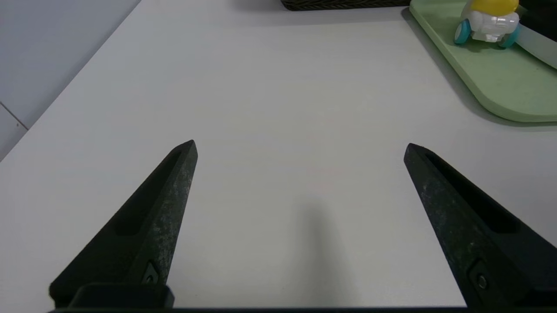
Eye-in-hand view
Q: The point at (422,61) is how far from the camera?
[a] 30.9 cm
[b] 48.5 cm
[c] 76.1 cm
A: [a]
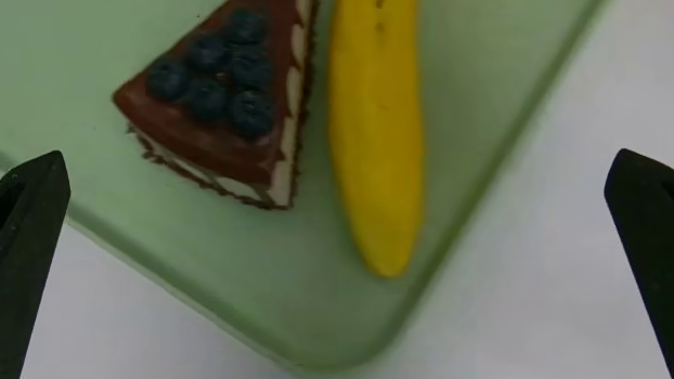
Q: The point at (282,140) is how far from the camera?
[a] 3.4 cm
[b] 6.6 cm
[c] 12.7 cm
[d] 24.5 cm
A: [d]
